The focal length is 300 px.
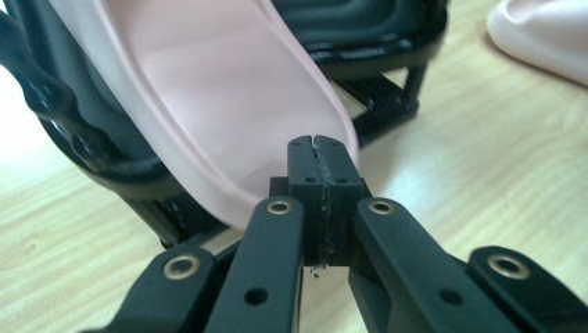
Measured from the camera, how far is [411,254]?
61 millimetres

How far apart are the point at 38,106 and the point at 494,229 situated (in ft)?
0.945

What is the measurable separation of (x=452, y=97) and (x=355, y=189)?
28.9cm

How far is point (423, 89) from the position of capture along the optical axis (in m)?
0.330

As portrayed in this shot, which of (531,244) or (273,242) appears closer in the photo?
(273,242)

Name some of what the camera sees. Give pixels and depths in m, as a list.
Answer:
- matching slipper [548, 35]: 0.319 m
- black rack [76, 139]: 0.142 m
- pale pink slipper [207, 83]: 0.155 m

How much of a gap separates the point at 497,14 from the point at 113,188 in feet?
1.431

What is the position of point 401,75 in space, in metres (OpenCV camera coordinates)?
(0.123, -0.105, 0.346)

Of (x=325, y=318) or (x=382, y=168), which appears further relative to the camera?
(x=382, y=168)

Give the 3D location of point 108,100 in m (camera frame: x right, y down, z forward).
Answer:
(-0.105, -0.038, 0.170)

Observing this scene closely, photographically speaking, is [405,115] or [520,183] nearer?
[520,183]

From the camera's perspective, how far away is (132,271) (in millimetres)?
229

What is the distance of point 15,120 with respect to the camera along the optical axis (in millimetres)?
346

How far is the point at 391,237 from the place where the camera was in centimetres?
6.6

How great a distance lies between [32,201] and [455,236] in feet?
1.205

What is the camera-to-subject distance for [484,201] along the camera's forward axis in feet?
0.798

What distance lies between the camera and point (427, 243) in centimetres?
6.4

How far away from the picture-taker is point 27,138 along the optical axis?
0.327 meters
